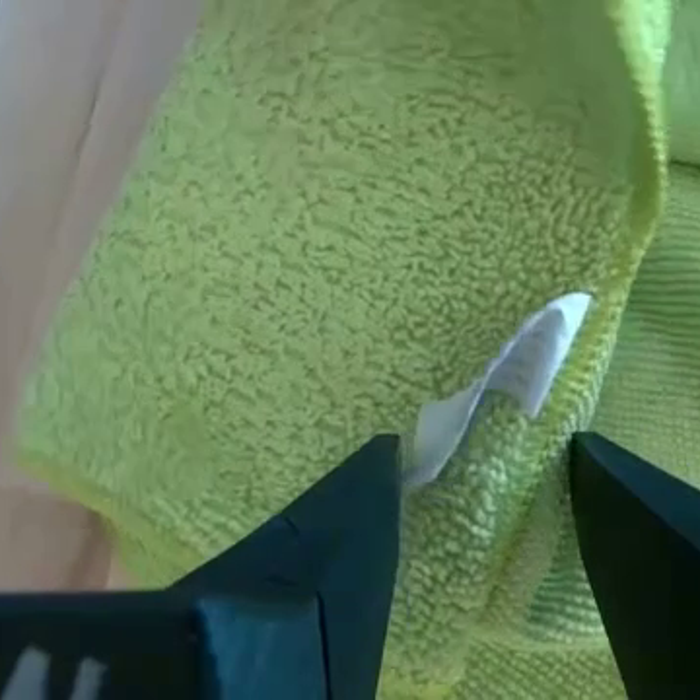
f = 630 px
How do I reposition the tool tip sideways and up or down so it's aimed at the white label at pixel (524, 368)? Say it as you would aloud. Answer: Six millimetres to the right, fifteen millimetres up
